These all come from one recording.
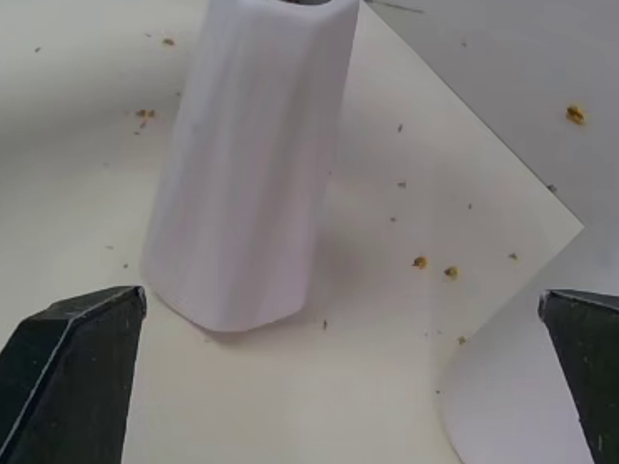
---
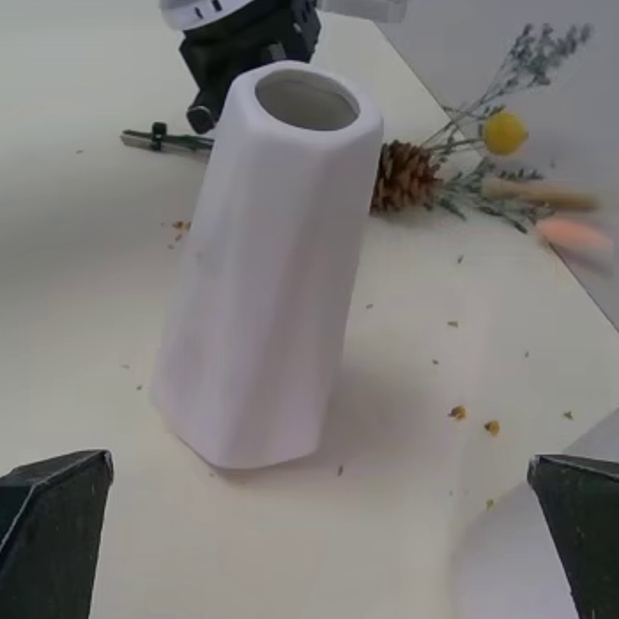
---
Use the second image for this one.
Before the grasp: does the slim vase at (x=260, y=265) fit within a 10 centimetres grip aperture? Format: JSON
{"result": true}

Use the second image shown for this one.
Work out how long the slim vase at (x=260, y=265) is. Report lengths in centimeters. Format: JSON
{"result_cm": 15}

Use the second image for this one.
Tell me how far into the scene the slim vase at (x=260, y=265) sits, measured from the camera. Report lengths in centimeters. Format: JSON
{"result_cm": 21}

